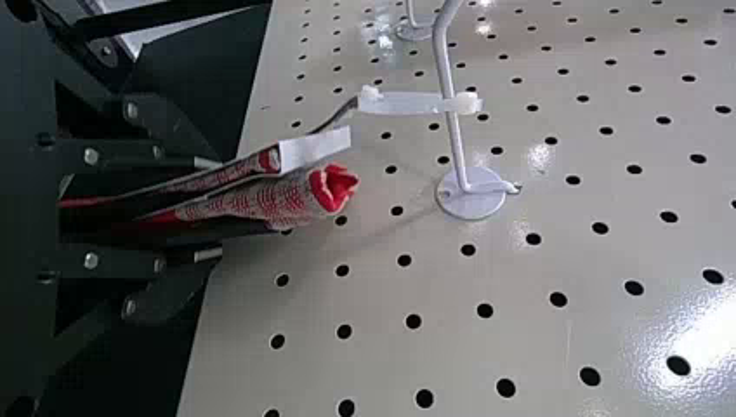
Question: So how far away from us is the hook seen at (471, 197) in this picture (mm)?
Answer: 185 millimeters.

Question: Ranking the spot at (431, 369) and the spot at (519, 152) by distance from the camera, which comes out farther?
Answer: The spot at (519, 152), by depth.

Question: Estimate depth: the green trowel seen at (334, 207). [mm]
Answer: I can't see the green trowel here.

